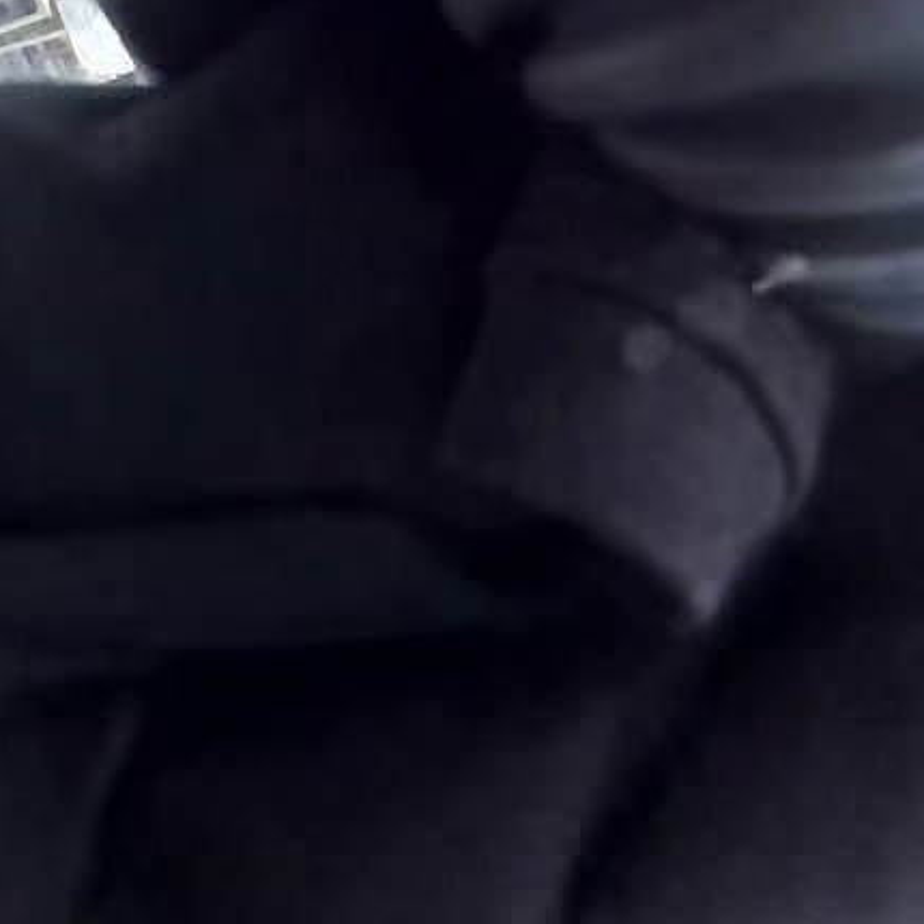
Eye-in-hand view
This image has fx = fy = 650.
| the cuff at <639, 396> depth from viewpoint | 7.2cm |
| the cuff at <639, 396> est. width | 4.2cm |
